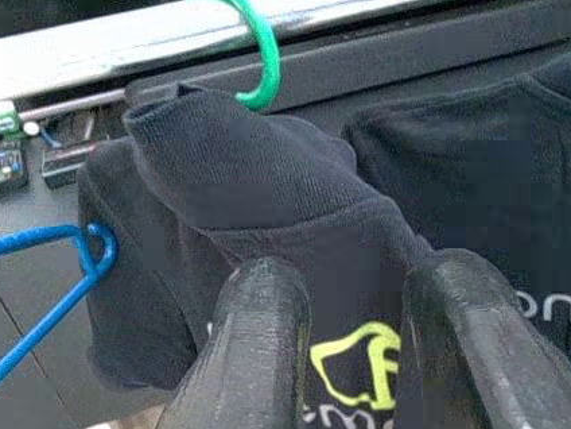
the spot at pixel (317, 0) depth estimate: 199 millimeters
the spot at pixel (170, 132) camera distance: 173 millimeters
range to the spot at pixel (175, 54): 191 millimeters
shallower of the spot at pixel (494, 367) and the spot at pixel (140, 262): the spot at pixel (494, 367)
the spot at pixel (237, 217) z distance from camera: 177 millimeters
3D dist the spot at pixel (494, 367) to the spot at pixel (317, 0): 168 millimeters
